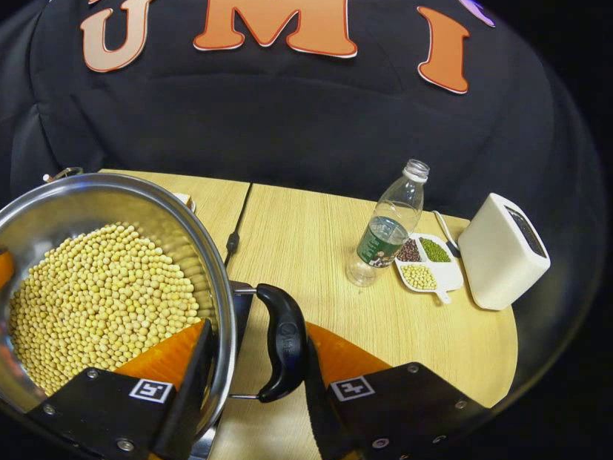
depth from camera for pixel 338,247 0.337 meters
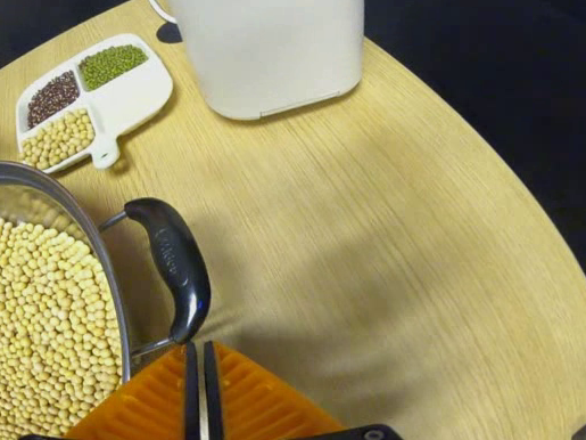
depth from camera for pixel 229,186 0.223 meters
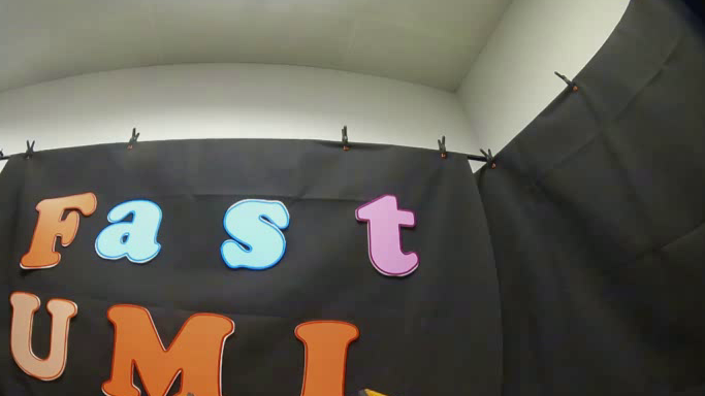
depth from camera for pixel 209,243 0.725 meters
